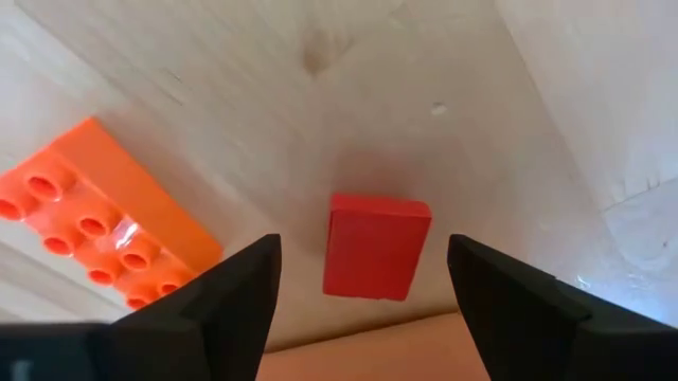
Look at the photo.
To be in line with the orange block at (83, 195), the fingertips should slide 0.085 m left.
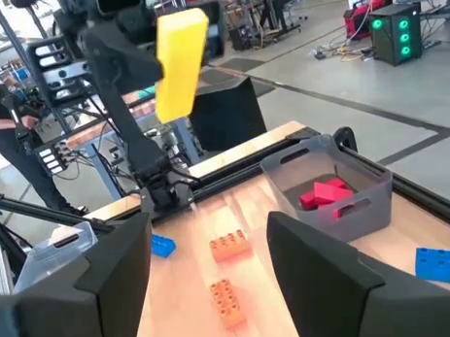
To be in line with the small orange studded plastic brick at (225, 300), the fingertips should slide 0.046 m right.
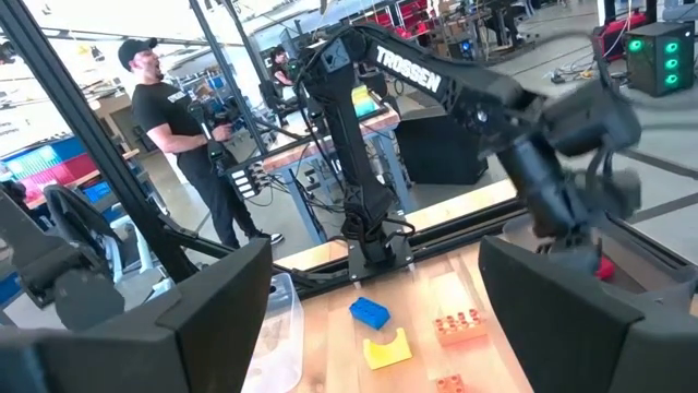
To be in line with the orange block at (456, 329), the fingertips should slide 0.136 m right.
